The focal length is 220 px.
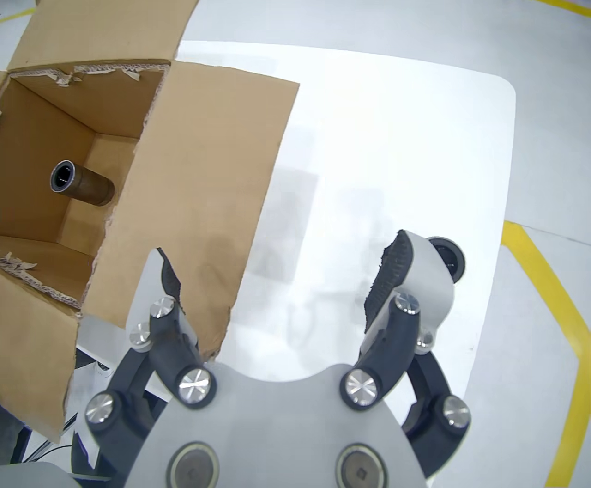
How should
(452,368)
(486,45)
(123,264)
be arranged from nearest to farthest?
1. (123,264)
2. (452,368)
3. (486,45)

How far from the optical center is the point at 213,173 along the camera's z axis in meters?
0.17

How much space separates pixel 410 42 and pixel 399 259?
1.48 m

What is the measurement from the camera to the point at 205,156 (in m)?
0.17

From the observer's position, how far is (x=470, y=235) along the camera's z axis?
0.867ft

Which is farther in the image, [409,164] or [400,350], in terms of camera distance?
[409,164]

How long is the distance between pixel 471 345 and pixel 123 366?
13.36 inches

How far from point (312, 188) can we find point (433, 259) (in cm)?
24.3

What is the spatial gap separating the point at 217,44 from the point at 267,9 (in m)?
1.29

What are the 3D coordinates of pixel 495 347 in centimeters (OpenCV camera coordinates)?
(76.6, 41.5, 72.8)

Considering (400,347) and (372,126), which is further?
(372,126)

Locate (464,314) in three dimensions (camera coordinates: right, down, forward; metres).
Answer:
(0.218, 0.097, 0.252)

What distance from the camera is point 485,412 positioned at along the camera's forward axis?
0.69m

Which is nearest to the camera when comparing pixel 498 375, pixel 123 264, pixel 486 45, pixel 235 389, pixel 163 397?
pixel 235 389

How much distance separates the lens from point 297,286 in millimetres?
297

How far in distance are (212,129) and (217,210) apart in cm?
6.9

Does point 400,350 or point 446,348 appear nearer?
point 400,350

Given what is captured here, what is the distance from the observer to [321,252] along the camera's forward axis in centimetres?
29.8

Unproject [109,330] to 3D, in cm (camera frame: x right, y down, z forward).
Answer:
(-27.9, 15.1, 33.3)

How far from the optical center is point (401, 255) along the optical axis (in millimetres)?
90

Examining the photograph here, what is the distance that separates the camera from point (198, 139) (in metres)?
0.18

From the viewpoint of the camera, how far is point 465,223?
0.27 meters
